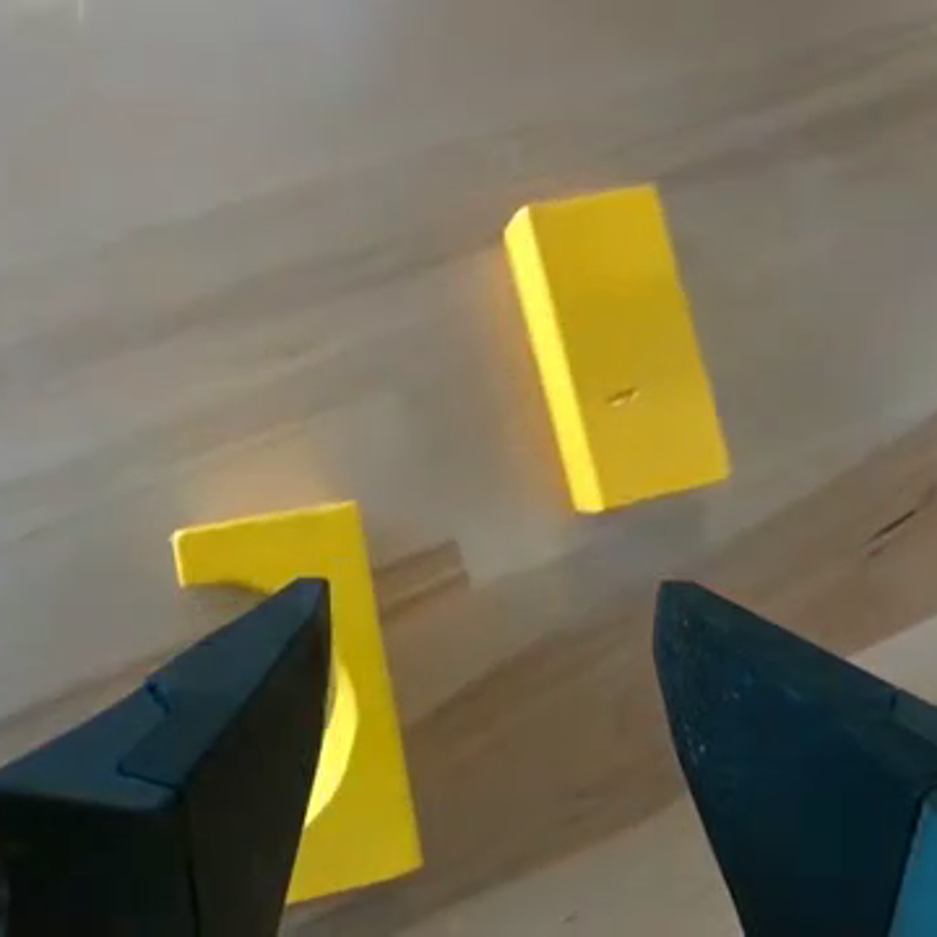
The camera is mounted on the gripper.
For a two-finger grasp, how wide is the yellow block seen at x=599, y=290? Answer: 3.1 cm.
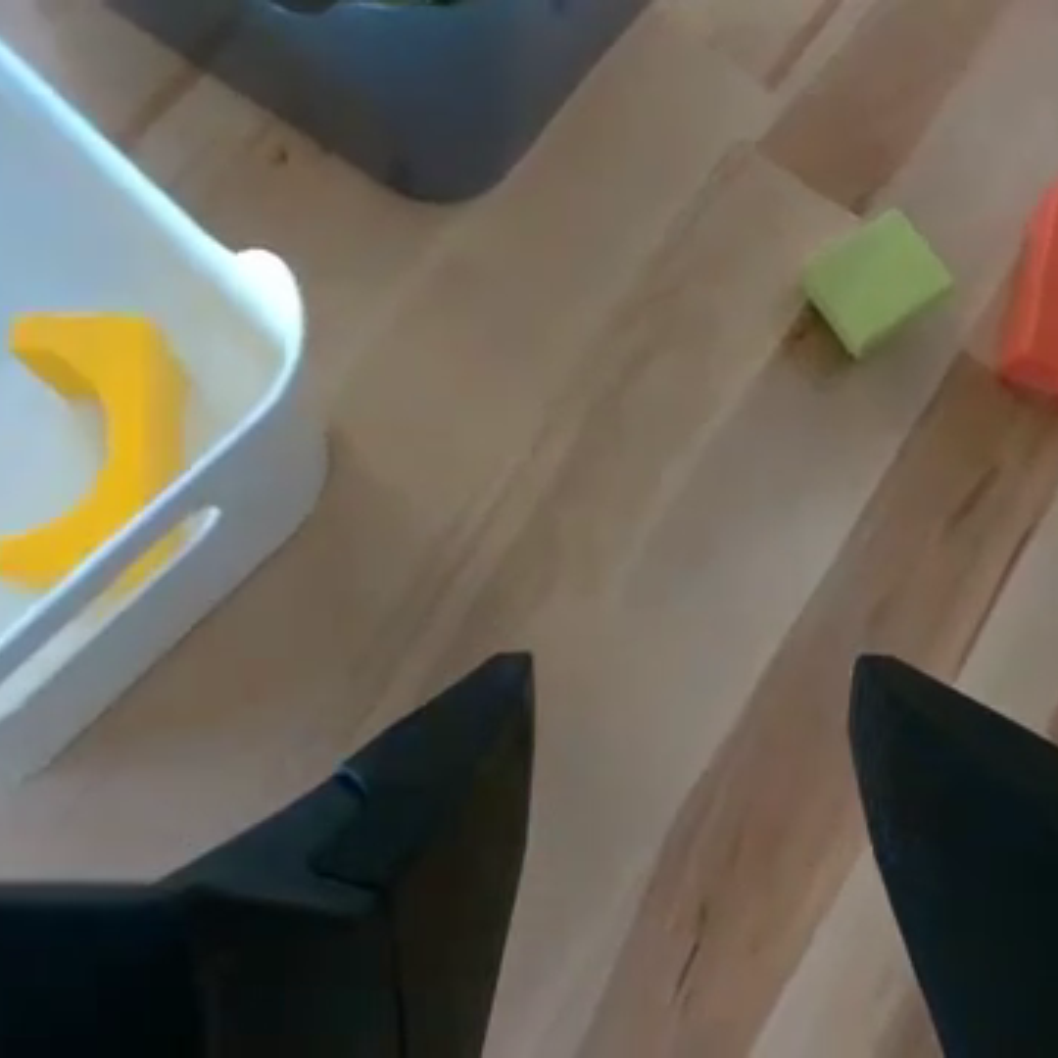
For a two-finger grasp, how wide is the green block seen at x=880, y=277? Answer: 3.6 cm.
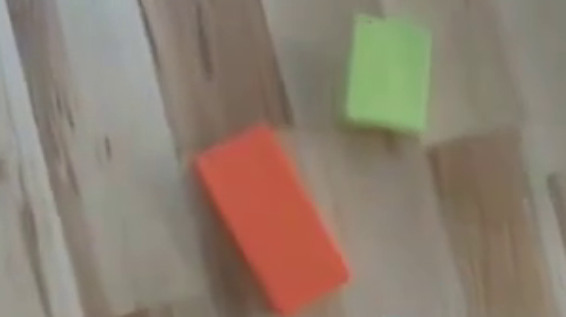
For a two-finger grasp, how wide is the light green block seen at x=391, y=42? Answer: 2.8 cm.
